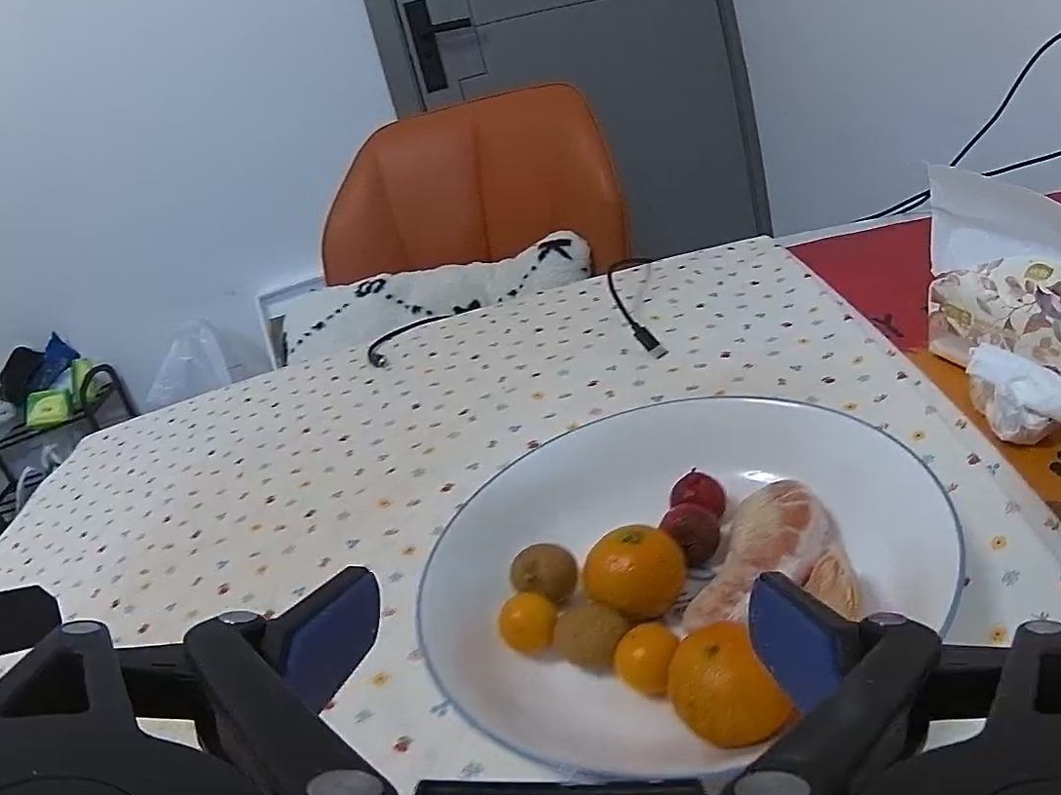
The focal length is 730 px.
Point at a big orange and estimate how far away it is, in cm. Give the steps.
Pixel: (634, 570)
Edge pixels: (593, 547), (680, 593)
Apparent size = sqrt((680 - 593)^2 + (593 - 547)^2) = 98 px
Physical size: about 3.7 cm
Depth = focal length * physical size / apparent size = 730 * 3.7 / 98 = 27.6 cm
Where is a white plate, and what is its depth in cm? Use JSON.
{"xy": [601, 477], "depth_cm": 33.7}
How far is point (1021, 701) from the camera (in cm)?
6.4
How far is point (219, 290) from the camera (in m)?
1.75
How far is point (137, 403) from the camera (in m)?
1.84
